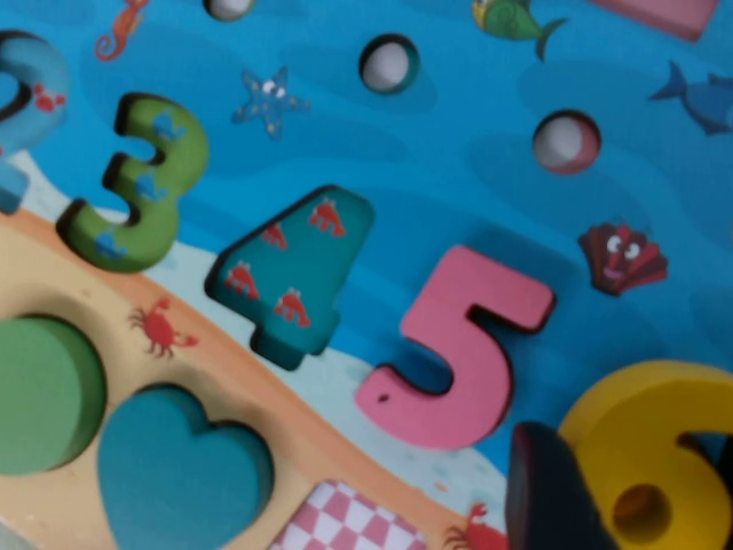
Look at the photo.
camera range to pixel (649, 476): 12.4 cm
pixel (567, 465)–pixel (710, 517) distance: 4.0 cm
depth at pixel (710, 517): 11.8 cm
